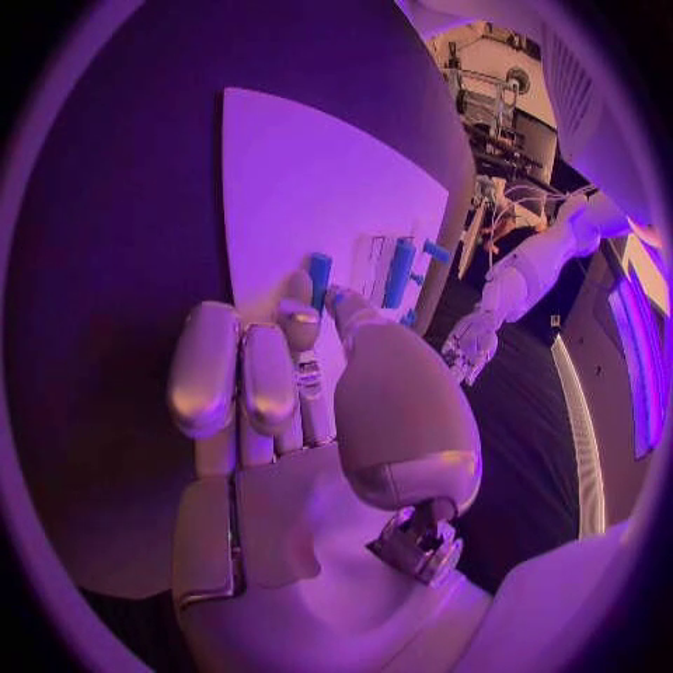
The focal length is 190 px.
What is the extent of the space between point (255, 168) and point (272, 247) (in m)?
0.037

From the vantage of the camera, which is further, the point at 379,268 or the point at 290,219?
the point at 379,268

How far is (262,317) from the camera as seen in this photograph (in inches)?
4.67

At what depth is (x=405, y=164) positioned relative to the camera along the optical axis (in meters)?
0.159

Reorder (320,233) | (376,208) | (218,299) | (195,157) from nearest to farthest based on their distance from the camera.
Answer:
(195,157), (218,299), (320,233), (376,208)

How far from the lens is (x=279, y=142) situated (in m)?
0.076

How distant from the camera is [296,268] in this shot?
0.402 ft

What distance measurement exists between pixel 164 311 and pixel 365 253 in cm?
16.1

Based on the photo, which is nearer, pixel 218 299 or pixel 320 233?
pixel 218 299

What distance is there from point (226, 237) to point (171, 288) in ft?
0.111

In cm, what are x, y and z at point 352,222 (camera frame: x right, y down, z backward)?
(1.6, -7.3, -14.1)

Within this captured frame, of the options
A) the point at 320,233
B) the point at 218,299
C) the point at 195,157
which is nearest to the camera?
the point at 195,157

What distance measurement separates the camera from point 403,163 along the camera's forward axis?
0.505 ft

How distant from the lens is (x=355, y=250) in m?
0.159

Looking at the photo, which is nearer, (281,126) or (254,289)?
(281,126)

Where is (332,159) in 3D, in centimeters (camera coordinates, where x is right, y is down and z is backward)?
(0.0, -9.1, -10.2)

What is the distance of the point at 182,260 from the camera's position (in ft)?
0.229

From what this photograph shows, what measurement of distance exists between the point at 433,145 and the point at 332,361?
0.874ft

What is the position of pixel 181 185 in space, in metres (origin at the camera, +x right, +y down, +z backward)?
(-0.064, -0.051, -0.055)

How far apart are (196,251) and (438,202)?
345 mm

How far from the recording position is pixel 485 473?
0.718 metres

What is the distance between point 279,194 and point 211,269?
0.049m

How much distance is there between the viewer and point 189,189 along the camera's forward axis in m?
0.059
